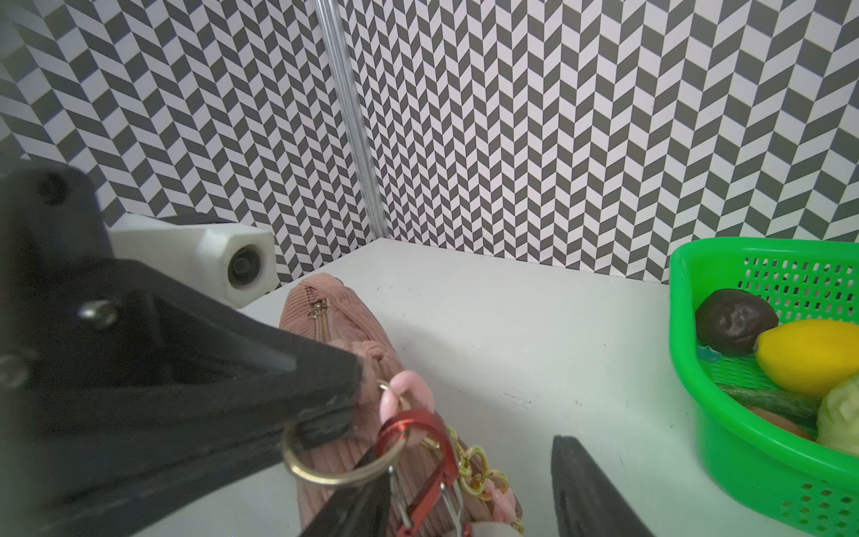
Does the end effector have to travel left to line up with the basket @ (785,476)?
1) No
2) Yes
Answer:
1
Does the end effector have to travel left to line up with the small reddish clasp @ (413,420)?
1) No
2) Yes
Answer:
2
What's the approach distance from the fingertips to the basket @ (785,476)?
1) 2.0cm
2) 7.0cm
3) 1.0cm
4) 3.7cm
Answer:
4
